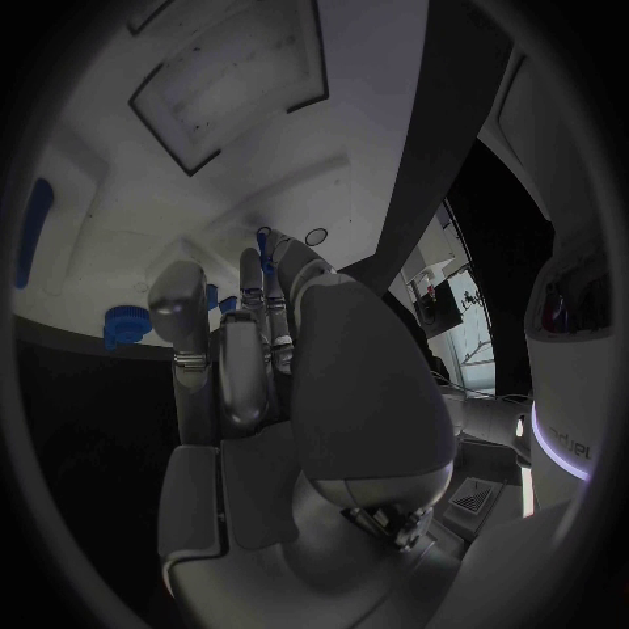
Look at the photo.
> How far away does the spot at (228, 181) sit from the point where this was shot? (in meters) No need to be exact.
0.09 m
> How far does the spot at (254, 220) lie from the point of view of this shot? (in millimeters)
114 mm
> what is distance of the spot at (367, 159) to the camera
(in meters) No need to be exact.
0.10 m
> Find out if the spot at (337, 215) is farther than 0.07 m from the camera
Yep
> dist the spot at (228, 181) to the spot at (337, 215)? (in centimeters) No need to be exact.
9 cm
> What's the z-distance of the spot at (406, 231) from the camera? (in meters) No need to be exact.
0.22 m
